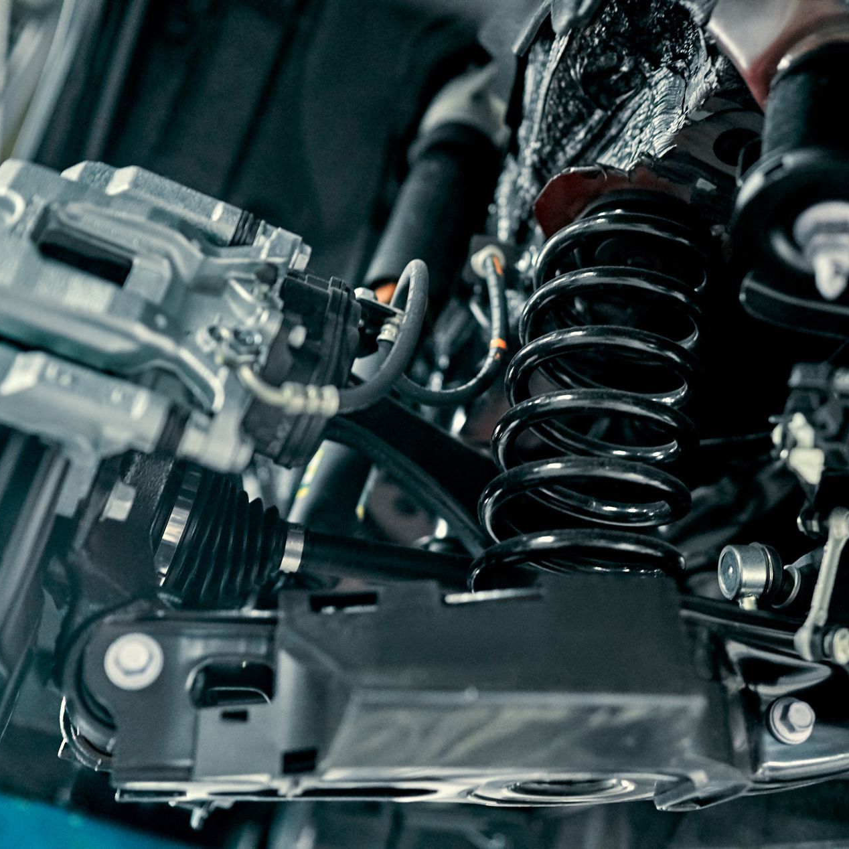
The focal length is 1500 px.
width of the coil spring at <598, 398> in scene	126 millimeters.
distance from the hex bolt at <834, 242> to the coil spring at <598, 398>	220 millimeters.
